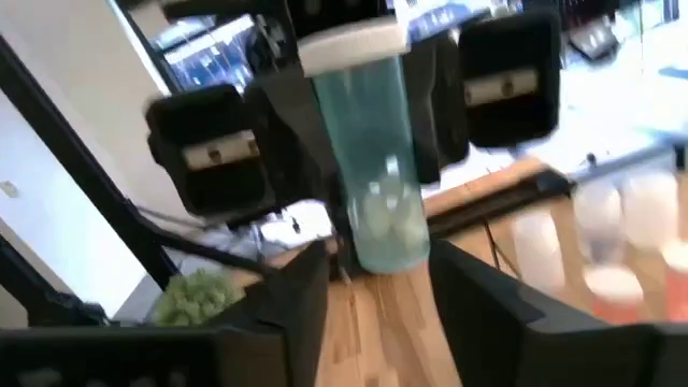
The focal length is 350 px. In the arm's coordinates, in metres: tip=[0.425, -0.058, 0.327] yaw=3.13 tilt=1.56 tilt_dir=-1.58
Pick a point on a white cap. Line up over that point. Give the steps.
White cap: at (363, 33)
Spot straight below the gripper: (385, 252)
Gap right in the image ≈ 0.015 m, after correcting for the viewing angle (in raw pixels, the point is left of the landing spot)
Gap up in the image ≈ -0.001 m
Image right, in the arm's axes = (cos(yaw), sin(yaw)) = (cos(3.13), sin(3.13)) = (-1.000, 0.012)
Image up, in the arm's axes = (-sin(yaw), cos(yaw)) = (-0.012, -1.000)
Move = gap right × image right + gap up × image up = 0.015 × (-1.000, 0.012) + (-0.001) × (-0.012, -1.000) = (-0.015, 0.001) m
Goal = tip + move = (0.425, -0.058) + (-0.015, 0.001) = (0.410, -0.057) m
Length of the move = √((-0.015)² + 0.001²) = 0.015 m
Lined up before the move (within 0.02 m)? 0.015 < 0.02, so yes
